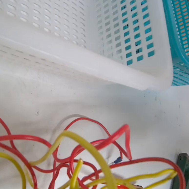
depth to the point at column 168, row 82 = 192 mm
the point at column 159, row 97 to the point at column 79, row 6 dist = 260 mm
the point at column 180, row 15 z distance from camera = 501 mm
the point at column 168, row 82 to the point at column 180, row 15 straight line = 391 mm
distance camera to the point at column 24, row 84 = 185 mm
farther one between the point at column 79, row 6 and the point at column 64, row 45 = the point at column 79, row 6
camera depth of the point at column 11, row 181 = 148 mm
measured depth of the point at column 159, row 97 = 409 mm
